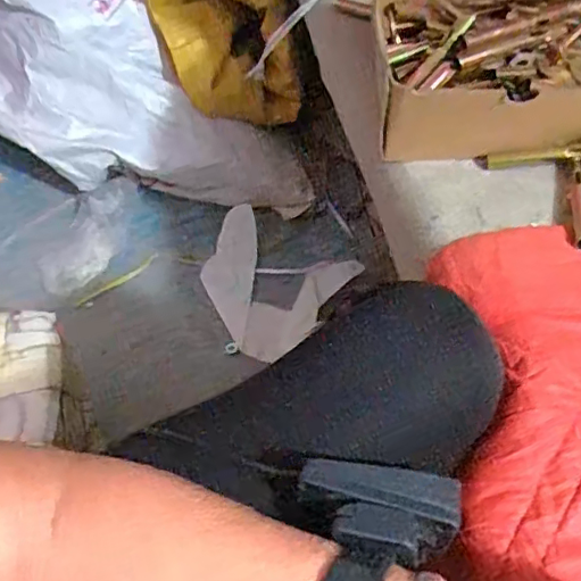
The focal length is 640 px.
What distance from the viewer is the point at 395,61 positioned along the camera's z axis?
0.511 metres

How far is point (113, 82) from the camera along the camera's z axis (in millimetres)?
936

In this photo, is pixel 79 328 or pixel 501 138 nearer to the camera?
pixel 501 138

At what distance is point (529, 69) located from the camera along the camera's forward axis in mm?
464

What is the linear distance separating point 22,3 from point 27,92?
11.7 centimetres

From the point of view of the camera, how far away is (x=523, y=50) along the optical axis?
1.510 ft

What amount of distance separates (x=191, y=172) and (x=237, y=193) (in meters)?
0.079

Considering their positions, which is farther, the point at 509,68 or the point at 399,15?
the point at 399,15

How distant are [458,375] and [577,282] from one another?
0.383 feet

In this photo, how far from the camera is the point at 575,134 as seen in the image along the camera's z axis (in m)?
0.461

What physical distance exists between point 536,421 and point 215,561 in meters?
0.194

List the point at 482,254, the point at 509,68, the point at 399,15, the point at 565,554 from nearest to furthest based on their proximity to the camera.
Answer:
the point at 565,554 → the point at 482,254 → the point at 509,68 → the point at 399,15

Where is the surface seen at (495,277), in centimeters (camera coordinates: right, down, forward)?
(13.0, -0.8, 39.9)

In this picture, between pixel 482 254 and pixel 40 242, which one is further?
pixel 40 242

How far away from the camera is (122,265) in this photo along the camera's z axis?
99.6 centimetres

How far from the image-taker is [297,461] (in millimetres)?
319

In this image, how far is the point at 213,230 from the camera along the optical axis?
101.7 cm

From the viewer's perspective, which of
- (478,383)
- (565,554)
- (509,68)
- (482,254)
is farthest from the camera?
(509,68)

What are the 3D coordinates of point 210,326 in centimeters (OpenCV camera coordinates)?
(-11.7, 5.4, 94.7)

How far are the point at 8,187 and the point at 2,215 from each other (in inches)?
2.02

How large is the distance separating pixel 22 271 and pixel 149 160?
0.263 m

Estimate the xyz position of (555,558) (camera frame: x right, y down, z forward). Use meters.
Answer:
(0.134, 0.135, 0.313)

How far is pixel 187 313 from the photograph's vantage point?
95.8 centimetres
